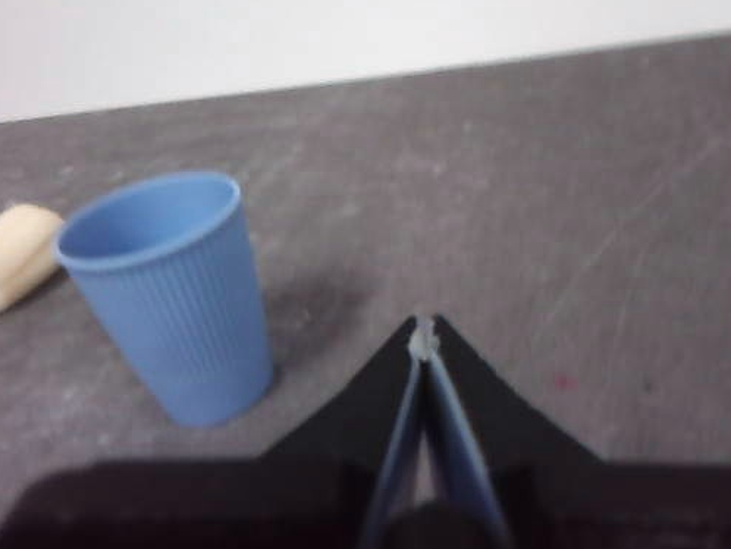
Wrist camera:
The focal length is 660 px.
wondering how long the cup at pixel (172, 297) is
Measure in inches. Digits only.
4.8
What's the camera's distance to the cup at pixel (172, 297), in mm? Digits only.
277
